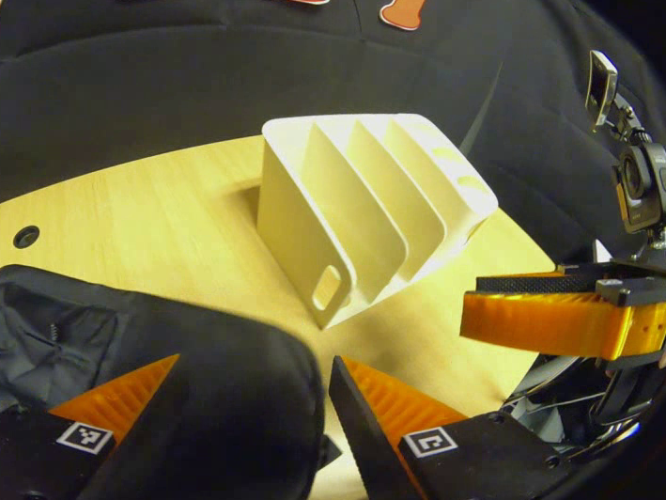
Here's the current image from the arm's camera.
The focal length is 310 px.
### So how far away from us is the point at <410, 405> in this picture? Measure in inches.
About 4.1 in from the camera.

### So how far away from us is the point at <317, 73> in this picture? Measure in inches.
About 21.9 in from the camera.

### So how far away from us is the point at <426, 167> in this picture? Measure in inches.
About 18.1 in from the camera.

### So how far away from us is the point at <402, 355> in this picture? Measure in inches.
About 15.6 in from the camera.

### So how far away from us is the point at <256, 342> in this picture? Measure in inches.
About 12.7 in from the camera.

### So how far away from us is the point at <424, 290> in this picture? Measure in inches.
About 19.1 in from the camera.

